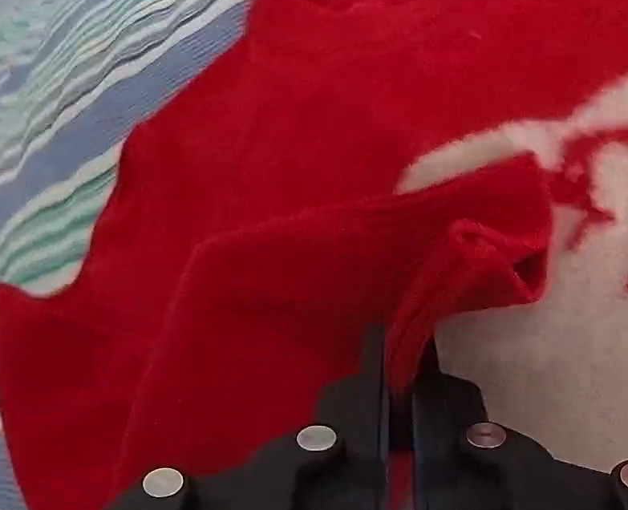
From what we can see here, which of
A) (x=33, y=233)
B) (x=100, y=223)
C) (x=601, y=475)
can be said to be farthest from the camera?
(x=33, y=233)

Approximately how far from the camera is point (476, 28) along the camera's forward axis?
124 millimetres

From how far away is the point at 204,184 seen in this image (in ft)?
0.520

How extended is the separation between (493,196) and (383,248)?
26 millimetres

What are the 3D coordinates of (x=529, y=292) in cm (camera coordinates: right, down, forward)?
(4.2, 0.8, 9.0)

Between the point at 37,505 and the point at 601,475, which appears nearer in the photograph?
the point at 601,475

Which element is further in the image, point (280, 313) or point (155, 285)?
point (155, 285)

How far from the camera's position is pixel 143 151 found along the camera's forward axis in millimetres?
185

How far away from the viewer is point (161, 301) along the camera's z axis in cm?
15.2

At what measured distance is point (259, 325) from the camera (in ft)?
0.381

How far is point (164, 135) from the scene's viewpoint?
0.183 meters

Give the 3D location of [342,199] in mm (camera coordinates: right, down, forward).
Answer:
(7, -14, 125)

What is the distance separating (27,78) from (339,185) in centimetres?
43.4

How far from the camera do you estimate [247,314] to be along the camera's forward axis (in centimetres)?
11.7

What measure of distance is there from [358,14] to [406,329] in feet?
0.360

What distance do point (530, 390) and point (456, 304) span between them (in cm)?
2.3

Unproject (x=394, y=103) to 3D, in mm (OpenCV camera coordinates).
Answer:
(21, -41, 127)

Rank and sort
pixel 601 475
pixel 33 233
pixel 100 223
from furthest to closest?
pixel 33 233
pixel 100 223
pixel 601 475

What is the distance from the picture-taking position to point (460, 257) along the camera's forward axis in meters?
0.089

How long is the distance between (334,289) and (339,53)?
0.080m

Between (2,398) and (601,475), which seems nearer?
(601,475)

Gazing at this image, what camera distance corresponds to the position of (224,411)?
0.381ft
